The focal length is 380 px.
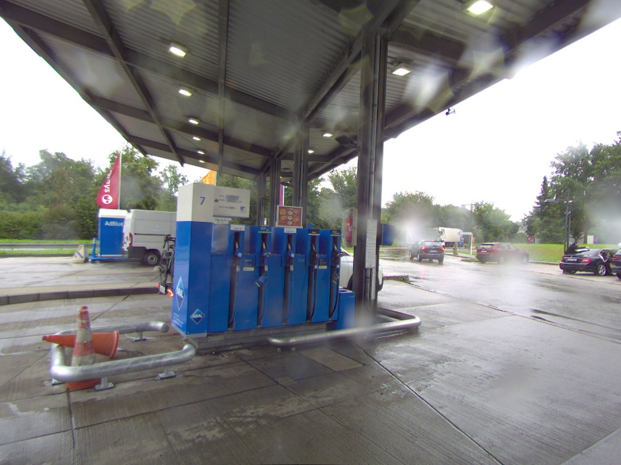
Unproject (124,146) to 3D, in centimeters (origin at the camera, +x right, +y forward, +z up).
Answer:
(-2019, 4091, 896)

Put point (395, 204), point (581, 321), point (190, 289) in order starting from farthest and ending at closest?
point (395, 204) > point (581, 321) > point (190, 289)

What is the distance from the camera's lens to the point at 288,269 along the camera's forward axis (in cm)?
520

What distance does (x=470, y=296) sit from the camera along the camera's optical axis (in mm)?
9705

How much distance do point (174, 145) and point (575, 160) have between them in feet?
167

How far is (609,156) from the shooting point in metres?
43.2

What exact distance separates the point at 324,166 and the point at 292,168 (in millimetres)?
12082

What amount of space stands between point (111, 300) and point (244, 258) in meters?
4.42

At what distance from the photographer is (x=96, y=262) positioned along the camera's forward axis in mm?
16488

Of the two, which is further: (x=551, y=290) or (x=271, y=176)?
(x=271, y=176)

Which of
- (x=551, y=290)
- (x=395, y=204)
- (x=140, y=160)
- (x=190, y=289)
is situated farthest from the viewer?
(x=395, y=204)

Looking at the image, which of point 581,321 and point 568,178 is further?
point 568,178

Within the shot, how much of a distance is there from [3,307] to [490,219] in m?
84.0

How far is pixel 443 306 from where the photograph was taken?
808cm

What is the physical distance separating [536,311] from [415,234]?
51668mm

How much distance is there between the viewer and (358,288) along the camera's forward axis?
648 centimetres

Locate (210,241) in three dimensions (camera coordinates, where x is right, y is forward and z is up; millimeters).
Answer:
(-1272, 4825, -109)

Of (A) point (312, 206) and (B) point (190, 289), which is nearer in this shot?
(B) point (190, 289)

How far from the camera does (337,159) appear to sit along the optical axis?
1994 cm

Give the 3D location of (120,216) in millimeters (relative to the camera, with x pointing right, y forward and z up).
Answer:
(-9423, 18742, 794)

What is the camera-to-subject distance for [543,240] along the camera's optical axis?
4394 centimetres

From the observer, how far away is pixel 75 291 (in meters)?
8.29

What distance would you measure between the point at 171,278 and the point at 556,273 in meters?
18.4
